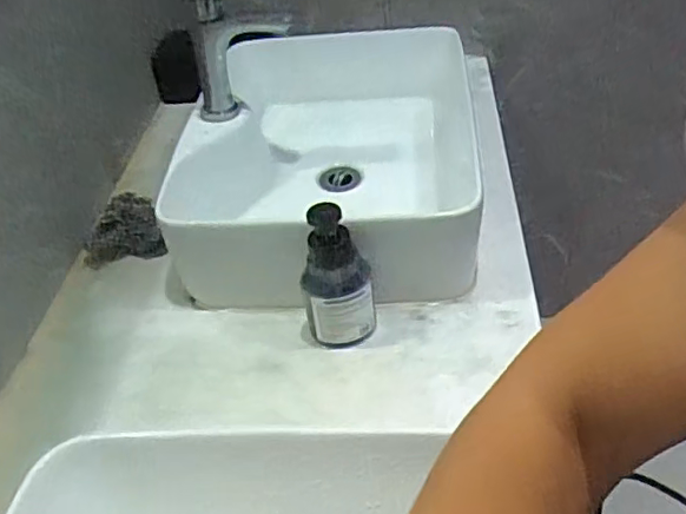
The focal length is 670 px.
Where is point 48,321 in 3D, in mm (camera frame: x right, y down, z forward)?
(-355, 78, 812)

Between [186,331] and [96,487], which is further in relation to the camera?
[186,331]

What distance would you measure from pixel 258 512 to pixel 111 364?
12.35 inches

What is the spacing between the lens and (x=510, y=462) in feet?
1.076

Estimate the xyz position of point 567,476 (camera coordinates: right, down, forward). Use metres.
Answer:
(0.109, 0.106, 0.323)

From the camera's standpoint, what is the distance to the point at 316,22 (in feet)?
3.527

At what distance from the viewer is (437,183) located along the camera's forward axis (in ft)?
3.207

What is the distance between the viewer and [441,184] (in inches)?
38.54

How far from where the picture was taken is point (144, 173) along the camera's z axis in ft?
3.628

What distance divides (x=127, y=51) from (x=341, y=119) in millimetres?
397

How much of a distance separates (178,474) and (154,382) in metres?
0.227

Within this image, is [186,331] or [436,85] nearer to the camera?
[186,331]

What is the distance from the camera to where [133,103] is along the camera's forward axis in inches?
42.37

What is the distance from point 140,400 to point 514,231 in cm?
51.6

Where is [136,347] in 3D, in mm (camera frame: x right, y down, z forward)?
(-243, 106, 788)

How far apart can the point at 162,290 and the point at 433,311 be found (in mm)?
337

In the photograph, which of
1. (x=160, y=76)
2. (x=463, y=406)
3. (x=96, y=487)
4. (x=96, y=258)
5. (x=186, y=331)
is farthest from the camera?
(x=160, y=76)

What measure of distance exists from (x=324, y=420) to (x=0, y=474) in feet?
1.071

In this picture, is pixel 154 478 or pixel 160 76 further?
pixel 160 76

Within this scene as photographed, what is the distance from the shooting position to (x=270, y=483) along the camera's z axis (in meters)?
0.535

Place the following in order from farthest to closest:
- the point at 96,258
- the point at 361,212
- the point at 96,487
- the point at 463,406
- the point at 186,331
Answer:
the point at 361,212 → the point at 96,258 → the point at 186,331 → the point at 463,406 → the point at 96,487

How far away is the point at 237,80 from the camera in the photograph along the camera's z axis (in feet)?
3.300

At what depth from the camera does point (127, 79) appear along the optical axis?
107.1 cm
